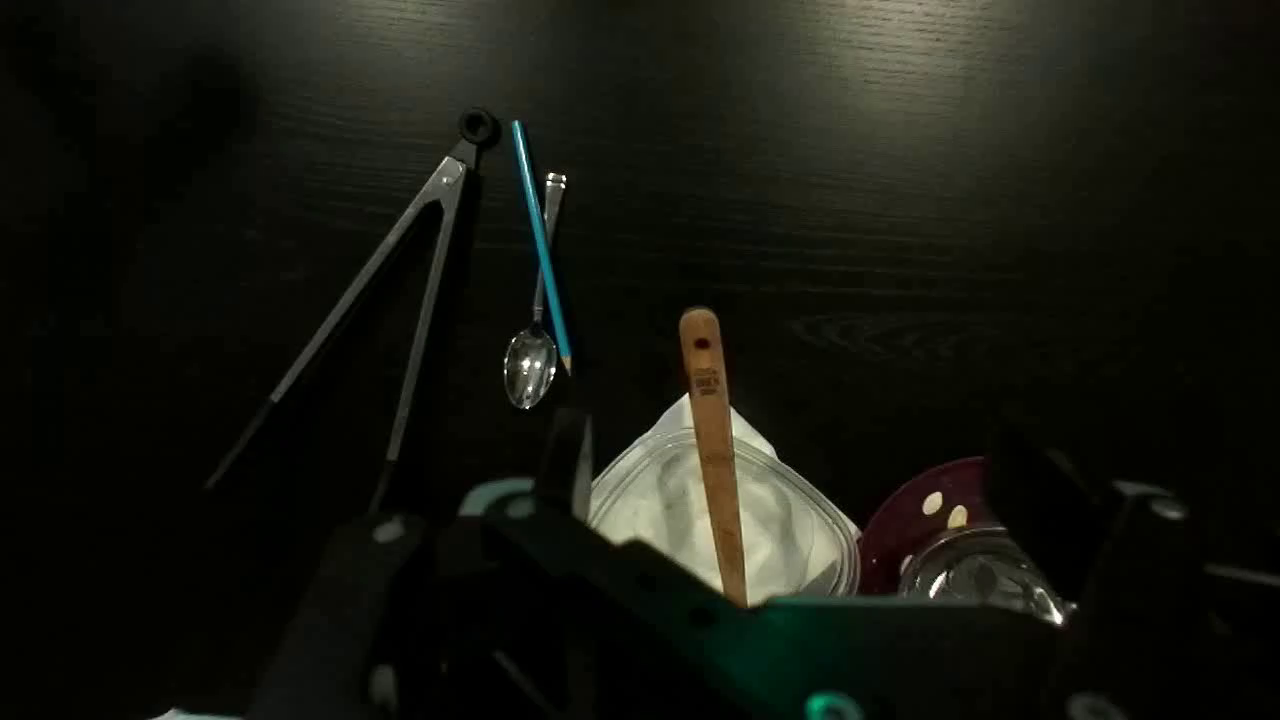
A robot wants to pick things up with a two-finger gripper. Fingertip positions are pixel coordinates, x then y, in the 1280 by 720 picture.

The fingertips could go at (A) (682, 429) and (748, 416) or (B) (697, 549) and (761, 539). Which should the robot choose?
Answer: A

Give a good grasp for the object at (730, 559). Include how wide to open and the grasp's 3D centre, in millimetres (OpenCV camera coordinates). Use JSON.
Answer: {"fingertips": [[682, 443], [749, 436]], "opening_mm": 41, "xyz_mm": [44, 47, 452]}

